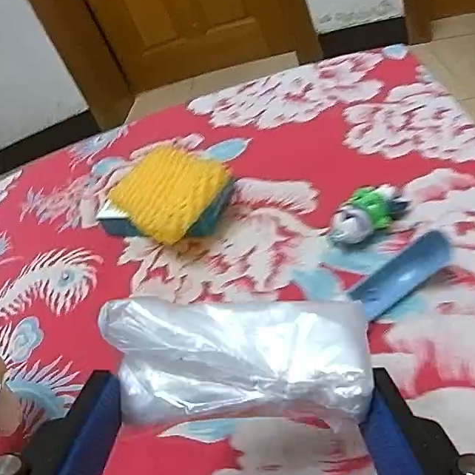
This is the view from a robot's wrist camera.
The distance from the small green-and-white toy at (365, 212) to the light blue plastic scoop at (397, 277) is four centimetres.
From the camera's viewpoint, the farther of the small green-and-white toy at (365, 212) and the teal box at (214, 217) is the teal box.
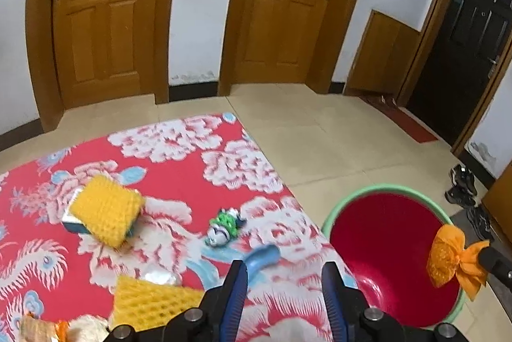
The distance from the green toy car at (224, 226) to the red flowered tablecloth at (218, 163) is twelve centimetres.
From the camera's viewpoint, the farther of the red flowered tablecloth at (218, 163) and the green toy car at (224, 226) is the red flowered tablecloth.
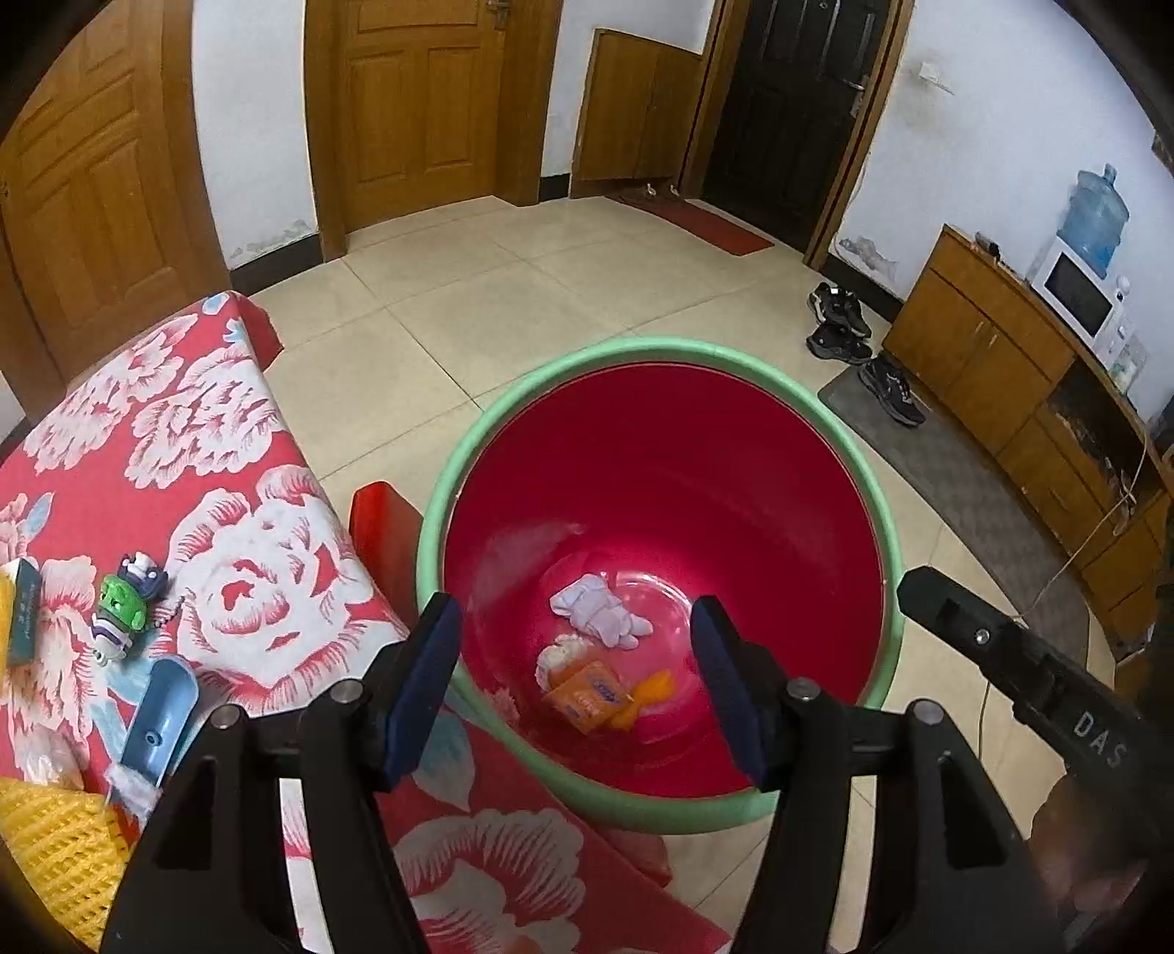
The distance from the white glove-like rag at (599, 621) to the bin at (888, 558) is twenty-five centimetres.
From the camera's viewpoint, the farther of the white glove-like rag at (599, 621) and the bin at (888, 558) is the white glove-like rag.
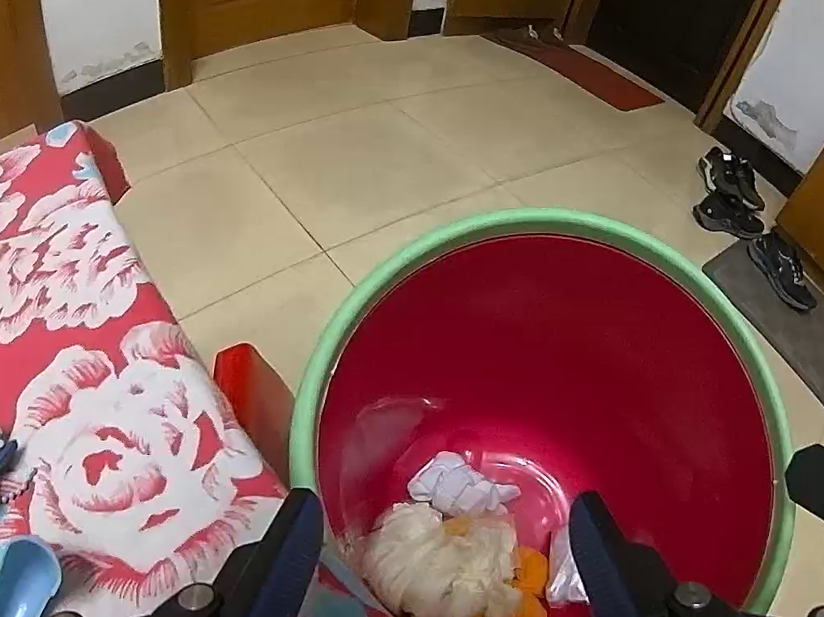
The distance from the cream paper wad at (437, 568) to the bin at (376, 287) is twenty-two centimetres.
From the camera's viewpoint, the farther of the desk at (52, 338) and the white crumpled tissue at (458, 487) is the white crumpled tissue.
